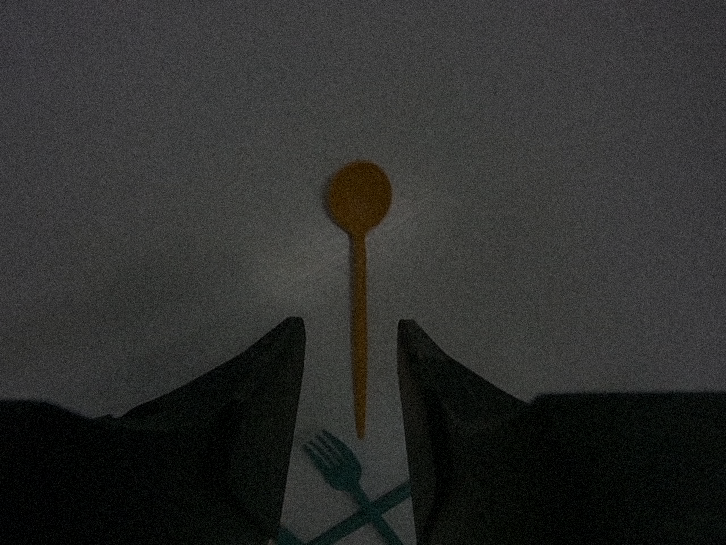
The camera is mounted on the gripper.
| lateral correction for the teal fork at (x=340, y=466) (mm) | 10 to the left |
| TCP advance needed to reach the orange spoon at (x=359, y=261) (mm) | 103 |
